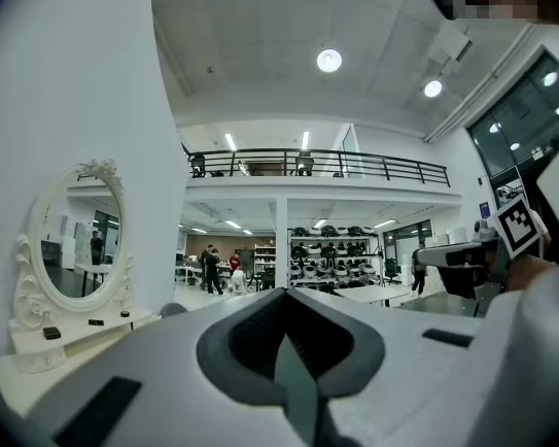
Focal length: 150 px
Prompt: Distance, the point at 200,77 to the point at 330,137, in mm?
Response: Roughly 4432 millimeters in a straight line.

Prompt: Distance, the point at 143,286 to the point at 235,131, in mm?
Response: Roughly 5173 millimeters in a straight line.

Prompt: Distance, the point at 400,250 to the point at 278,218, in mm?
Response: Roughly 5994 millimeters in a straight line.

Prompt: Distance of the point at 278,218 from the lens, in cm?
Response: About 303 centimeters.

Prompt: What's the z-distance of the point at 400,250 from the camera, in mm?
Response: It's 5643 millimeters away.

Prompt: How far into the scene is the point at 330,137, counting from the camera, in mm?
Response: About 4708 millimeters from the camera.

